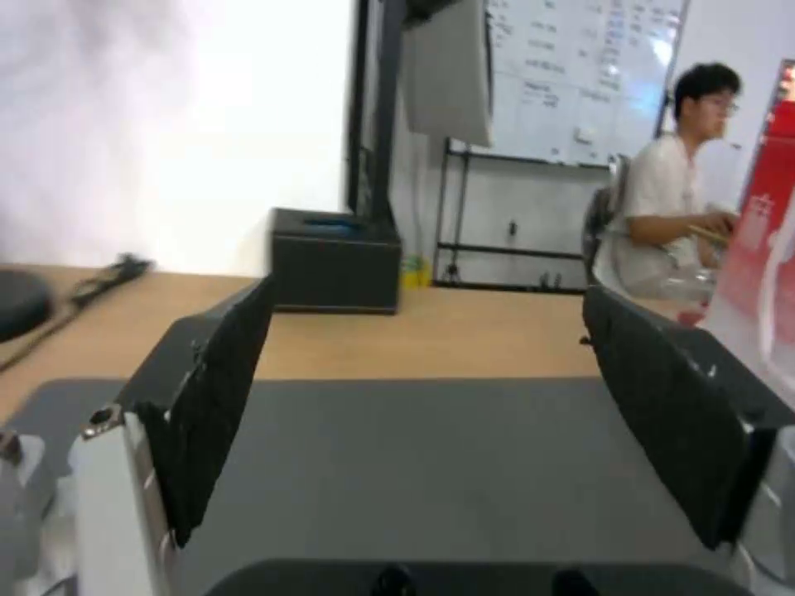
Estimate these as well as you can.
The black box at pixel (335, 261) — depth, in m? -> 0.604 meters.
what length is the black box at pixel (335, 261)
Give it in m. -> 0.193 meters.
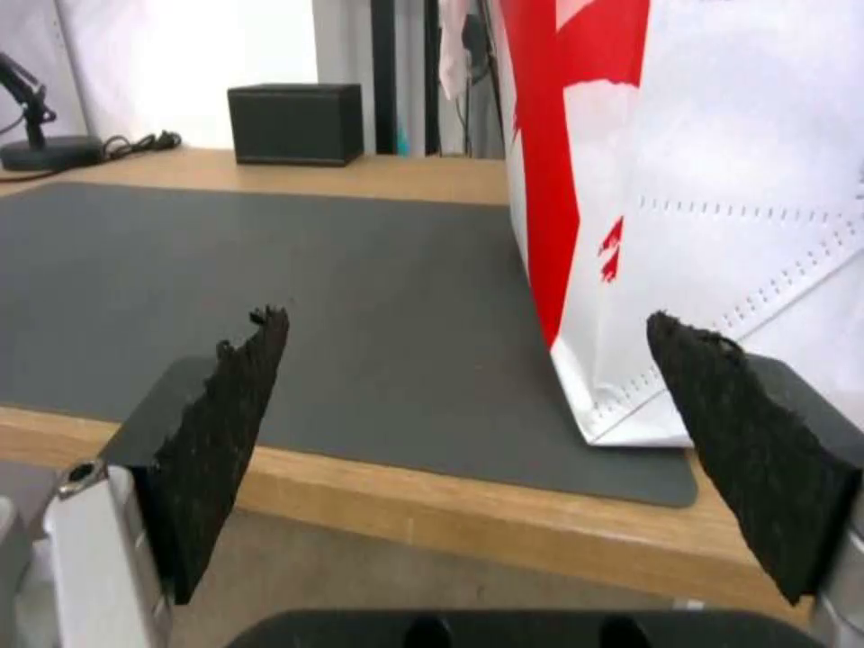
The black rectangular box — depth, in m? -> 0.739 meters.
what length is the black rectangular box
Give it in m. -> 0.222 meters.
